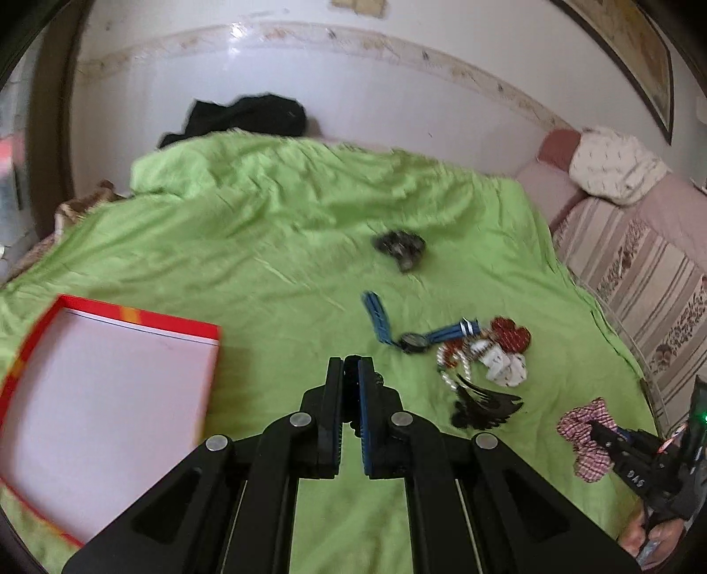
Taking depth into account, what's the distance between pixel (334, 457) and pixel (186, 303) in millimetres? 336 mm.
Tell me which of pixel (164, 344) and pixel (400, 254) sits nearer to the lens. Pixel (164, 344).
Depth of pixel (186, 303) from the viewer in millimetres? 320 mm.
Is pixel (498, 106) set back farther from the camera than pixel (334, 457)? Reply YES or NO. YES.
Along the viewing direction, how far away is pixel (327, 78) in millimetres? 633 mm.
